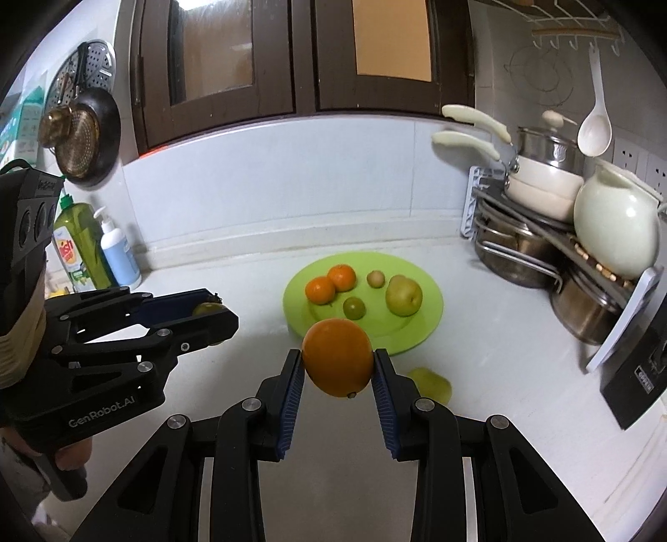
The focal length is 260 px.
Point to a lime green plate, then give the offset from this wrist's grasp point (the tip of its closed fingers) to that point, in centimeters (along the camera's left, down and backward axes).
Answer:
[425,325], offset (-10.6, 1.1, -16.8)

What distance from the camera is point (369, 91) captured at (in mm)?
393

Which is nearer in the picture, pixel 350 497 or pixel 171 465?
pixel 171 465

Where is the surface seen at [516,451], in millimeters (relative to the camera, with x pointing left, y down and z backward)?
(-52, 48, -49)

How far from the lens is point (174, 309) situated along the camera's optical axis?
13.9 centimetres

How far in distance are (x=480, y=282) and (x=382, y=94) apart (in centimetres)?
40.5

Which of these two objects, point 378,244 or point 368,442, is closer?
point 368,442

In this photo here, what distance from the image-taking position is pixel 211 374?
267mm

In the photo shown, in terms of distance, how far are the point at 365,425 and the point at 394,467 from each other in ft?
0.167

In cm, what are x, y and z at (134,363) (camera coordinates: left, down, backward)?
(8.1, 3.1, -7.5)

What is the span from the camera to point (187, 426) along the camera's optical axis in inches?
2.43

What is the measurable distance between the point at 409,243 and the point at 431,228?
60mm

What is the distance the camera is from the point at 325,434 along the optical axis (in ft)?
0.694

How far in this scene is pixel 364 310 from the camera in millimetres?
323

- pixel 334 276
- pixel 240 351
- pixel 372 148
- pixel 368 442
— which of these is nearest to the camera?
pixel 368 442

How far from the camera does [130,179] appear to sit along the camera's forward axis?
36.0cm

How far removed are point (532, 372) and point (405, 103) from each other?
1.716 feet

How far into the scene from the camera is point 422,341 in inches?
10.85
